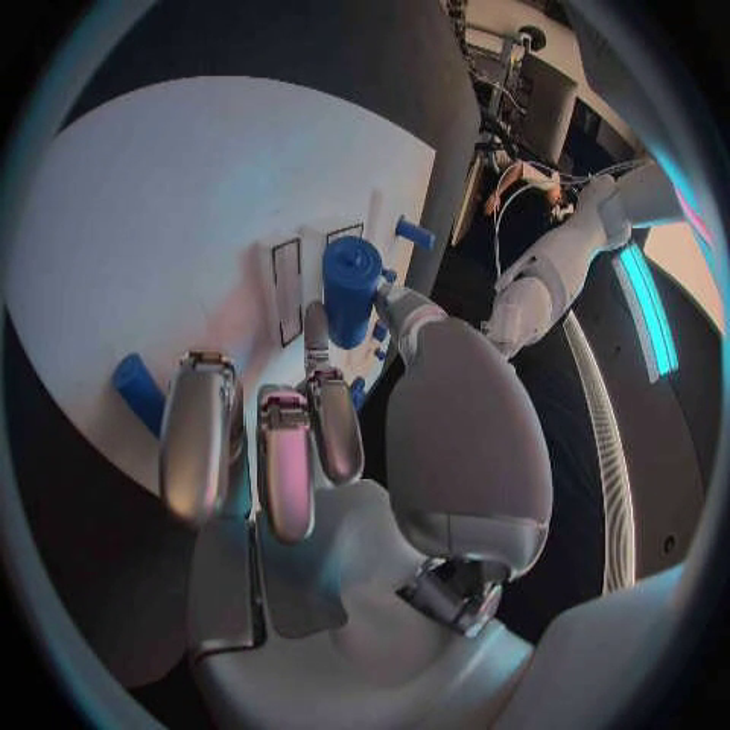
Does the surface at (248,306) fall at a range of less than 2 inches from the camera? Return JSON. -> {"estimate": false}
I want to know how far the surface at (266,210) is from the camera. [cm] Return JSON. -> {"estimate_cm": 8.7}
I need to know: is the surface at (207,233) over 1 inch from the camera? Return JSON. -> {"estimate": true}
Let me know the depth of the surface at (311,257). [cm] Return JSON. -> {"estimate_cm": 11.2}
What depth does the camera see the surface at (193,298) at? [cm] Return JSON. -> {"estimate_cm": 7.3}
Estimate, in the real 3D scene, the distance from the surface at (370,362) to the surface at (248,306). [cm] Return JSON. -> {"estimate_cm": 27.8}
